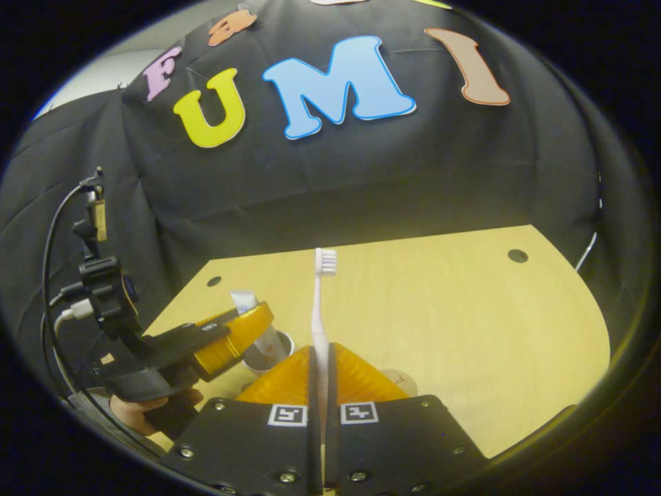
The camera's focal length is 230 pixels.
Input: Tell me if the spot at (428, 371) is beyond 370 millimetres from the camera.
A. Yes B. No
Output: B
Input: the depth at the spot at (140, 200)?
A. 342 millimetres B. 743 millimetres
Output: B
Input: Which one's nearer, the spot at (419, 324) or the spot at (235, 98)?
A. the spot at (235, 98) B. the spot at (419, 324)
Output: B
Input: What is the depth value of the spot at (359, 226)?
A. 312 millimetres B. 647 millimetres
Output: B
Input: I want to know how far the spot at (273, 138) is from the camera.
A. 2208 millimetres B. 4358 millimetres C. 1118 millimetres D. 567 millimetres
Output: D
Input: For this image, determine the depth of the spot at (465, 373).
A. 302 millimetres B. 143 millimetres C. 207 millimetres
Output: C
